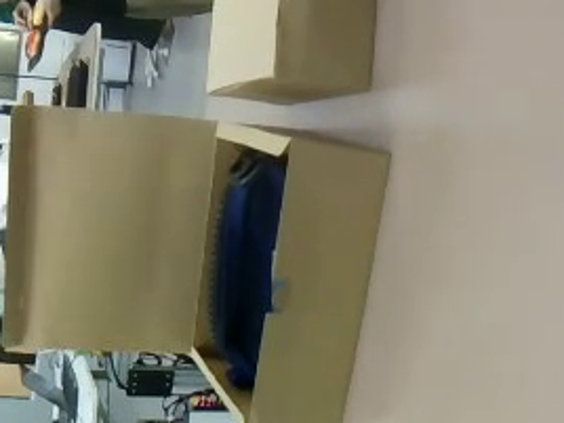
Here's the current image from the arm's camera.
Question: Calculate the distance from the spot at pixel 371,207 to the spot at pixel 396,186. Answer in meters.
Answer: ~0.032 meters

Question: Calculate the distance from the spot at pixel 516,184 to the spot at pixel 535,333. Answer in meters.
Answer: ~0.090 meters

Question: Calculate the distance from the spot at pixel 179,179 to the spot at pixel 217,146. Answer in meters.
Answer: ~0.051 meters

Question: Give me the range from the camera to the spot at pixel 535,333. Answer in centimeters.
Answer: Approximately 42.0 centimeters.

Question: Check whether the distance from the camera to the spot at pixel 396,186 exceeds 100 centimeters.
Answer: no

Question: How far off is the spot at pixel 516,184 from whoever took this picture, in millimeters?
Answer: Maybe 448 millimeters.

